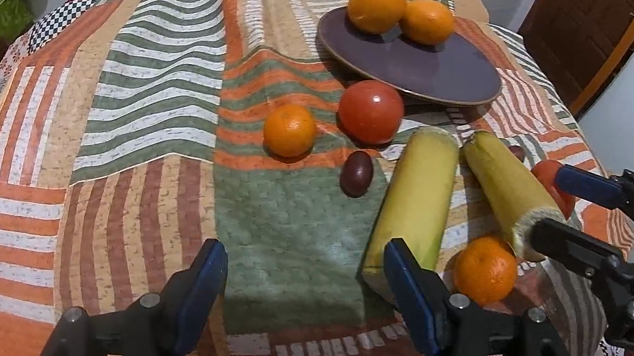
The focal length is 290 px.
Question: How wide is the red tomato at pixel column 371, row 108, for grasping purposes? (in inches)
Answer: approx. 1.7 in

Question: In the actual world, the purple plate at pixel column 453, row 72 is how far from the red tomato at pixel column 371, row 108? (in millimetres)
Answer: approx. 143 mm

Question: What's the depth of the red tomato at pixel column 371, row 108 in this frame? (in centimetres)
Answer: approx. 18.0 cm

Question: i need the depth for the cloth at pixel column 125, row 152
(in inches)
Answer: approx. 6.5 in

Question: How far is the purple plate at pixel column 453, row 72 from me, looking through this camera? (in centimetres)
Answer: approx. 25.3 cm

